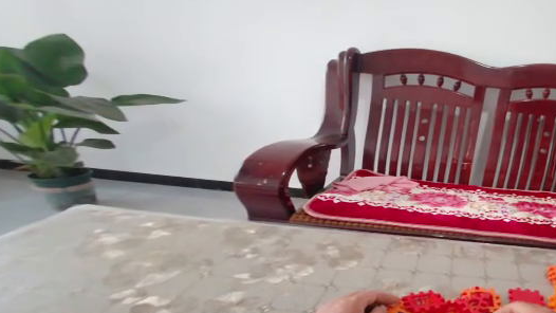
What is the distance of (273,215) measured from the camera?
0.998 m

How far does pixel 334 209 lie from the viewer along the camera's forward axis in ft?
3.187

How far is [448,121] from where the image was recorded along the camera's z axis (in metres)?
1.227

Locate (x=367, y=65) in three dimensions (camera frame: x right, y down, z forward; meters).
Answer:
(0.308, -0.461, 1.322)

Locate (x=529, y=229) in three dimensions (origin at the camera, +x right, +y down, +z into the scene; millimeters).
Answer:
(622, 252, 717)

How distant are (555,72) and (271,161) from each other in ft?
3.534

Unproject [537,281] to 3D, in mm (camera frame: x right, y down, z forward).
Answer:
(361, 254, 388)

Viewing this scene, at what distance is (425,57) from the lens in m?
1.205

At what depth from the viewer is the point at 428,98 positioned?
125.0 cm

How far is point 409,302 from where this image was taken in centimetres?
39.8

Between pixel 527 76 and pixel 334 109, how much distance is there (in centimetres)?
76.0

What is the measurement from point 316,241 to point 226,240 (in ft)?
0.460

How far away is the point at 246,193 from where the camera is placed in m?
0.993

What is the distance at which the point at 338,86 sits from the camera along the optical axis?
1345 millimetres

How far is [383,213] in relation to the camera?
0.912 metres
